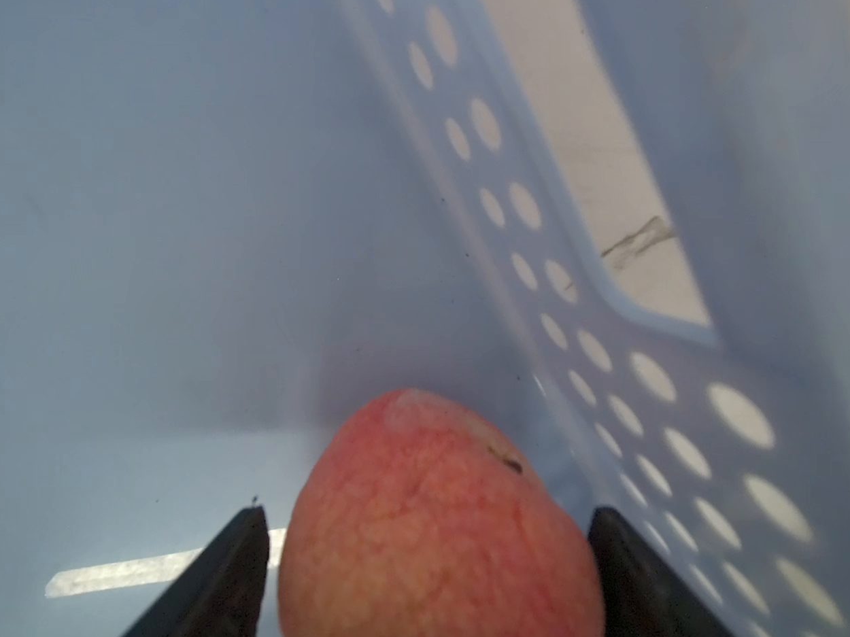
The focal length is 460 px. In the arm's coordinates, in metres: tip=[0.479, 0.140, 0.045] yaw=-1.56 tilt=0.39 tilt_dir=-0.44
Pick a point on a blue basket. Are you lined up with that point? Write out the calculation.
Blue basket: pixel (179, 198)
Spot straight below the gripper: (427, 539)
Gap right in the picture ≈ -0.051 m
Gap up in the picture ≈ 0.066 m
Picture right, in the arm's axes = (cos(yaw), sin(yaw)) = (cos(-1.56), sin(-1.56)) = (0.011, -1.000)
Picture up, in the arm's axes = (-sin(yaw), cos(yaw)) = (1.000, 0.011)
Move = gap right × picture right + gap up × picture up = -0.051 × (0.011, -1.000) + 0.066 × (1.000, 0.011) = (0.065, 0.052) m
Target = tip + move = (0.479, 0.140) + (0.065, 0.052) = (0.544, 0.192) m
Length of the move = √(0.065² + 0.052²) = 0.083 m
Lined up (within 0.02 m)? 0.083 ≥ 0.02, so no
